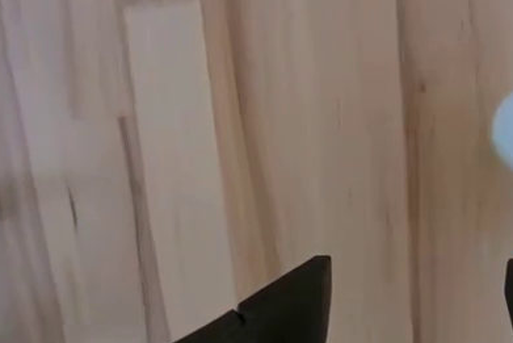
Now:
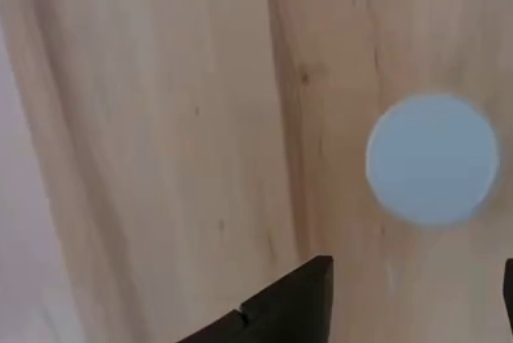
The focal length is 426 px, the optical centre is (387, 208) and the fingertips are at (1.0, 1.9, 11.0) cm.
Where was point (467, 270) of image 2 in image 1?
out of view
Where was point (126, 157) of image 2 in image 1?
[284, 153]
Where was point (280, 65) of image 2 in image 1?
[404, 78]
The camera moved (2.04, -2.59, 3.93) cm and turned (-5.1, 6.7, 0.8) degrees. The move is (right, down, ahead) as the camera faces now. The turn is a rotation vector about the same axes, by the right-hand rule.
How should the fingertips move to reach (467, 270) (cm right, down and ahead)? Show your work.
In image 1: out of view, so can't triangulate
Depth ≈ 15.5 cm
Right of the camera = (x − centre x) × depth / focal length = (467 − 387) × 15.5 / 426 = 2.9 cm
Down from the camera = (y − centre y) × depth / focal length = (270 − 208) × 15.5 / 426 = 2.3 cm
From the fingertips = (right, down, depth) − fingertips = (2.9, 2.3, 15.5) − (1.0, 1.9, 11.0) = (1.9, 0.4, 4.5) cm
Would closing now pinch that exact spot? no
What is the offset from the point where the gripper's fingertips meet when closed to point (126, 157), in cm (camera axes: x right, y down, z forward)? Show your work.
In image 1: (284, 153)
Lens distortion: small
Without the rotation = (284, 153) rotated by (5.1, -6.7, -0.8) degrees = (226, 113)
Shift in x = 226 − 126 = 100 px
Pixels from centre = 226 − 387 = -161 px
Depth = (focal length × move right − pixels from centre × move ahead) / shift = (426 × 2.04 − (-161) × 3.93) / 100 = (869.04 − (-632.73)) / 100 = 1501.77 / 100 = 15.0 cm
Right of the camera = (x − centre x) × depth / focal length = (126 − 387) × 15.0 / 426 = -9.2 cm
Down from the camera = (y − centre y) × depth / focal length = (157 − 208) × 15.0 / 426 = -1.8 cm
From the fingertips = (right, down, depth) − fingertips = (-9.2, -1.8, 15.0) − (1.0, 1.9, 11.0) = (-10.2, -3.7, 4.0) cm
Would closing now pinch that exact spot? no
